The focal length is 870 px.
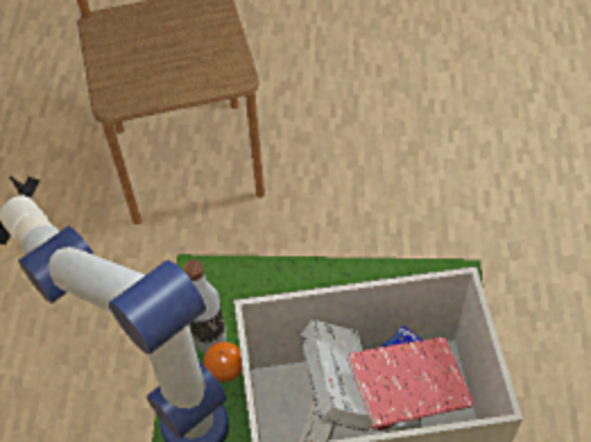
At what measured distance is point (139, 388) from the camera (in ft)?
7.492

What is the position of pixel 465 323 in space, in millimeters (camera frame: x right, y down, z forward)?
(281, 169, 1438)

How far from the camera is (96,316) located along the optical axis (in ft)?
7.952

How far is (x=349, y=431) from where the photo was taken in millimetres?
1431

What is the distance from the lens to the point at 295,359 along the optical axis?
4.924ft

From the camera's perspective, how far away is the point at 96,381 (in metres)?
2.300

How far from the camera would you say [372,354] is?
129.8 centimetres

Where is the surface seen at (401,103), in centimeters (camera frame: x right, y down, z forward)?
(34.4, -37.7, 287.3)

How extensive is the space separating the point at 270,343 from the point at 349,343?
15.5 centimetres

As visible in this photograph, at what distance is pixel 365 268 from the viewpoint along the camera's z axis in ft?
5.349

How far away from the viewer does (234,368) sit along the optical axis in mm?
1457

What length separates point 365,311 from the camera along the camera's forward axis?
140.5cm

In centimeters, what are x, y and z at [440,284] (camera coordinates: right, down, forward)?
(22.8, 10.0, 137.1)
